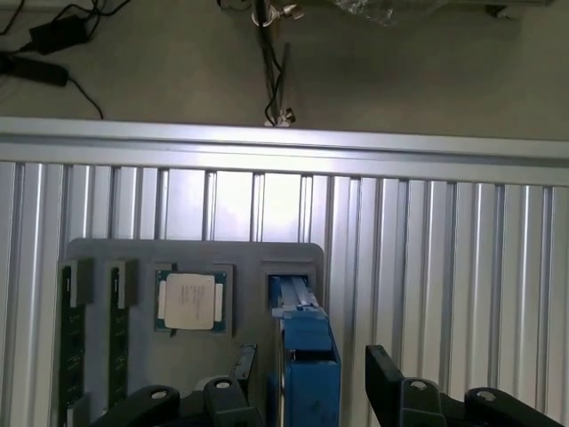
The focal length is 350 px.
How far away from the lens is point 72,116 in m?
1.125

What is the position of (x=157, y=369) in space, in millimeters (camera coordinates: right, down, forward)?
(-99, 120, 274)

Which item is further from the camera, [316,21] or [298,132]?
[316,21]

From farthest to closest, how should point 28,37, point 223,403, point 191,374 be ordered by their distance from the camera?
1. point 28,37
2. point 191,374
3. point 223,403

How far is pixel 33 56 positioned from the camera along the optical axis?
1122 mm

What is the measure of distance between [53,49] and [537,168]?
1354 mm

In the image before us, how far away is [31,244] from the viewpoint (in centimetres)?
28.5

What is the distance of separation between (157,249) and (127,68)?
3.523ft

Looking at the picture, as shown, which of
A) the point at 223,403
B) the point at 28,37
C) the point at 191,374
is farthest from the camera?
the point at 28,37

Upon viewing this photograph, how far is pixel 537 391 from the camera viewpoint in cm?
28.1

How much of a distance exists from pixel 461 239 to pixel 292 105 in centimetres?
92.6

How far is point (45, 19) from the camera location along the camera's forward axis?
1.119m

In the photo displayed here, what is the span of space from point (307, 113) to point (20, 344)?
0.990 meters

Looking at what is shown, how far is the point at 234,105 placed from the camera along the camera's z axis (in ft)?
3.722

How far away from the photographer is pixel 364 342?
28.2cm

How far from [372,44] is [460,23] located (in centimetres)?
30.4

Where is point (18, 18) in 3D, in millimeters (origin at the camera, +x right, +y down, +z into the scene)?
(-861, -646, 1124)

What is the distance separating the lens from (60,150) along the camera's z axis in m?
0.286

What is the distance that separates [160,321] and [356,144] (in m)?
0.209

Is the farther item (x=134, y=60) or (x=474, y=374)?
(x=134, y=60)

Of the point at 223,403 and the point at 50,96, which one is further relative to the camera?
the point at 50,96

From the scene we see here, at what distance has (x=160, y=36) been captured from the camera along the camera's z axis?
1134 millimetres

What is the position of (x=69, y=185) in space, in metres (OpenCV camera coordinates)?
(-0.178, -0.027, 0.288)
